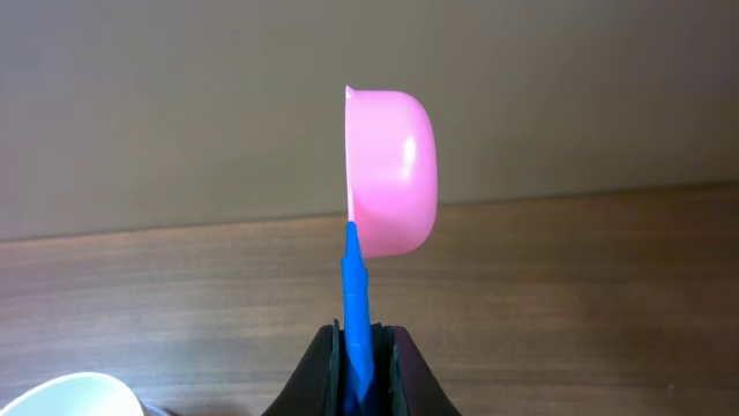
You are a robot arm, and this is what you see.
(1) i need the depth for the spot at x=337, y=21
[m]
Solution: Close to 0.345 metres.
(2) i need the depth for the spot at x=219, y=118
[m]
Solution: Close to 0.425 metres.
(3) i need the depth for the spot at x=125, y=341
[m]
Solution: Close to 0.460 metres.
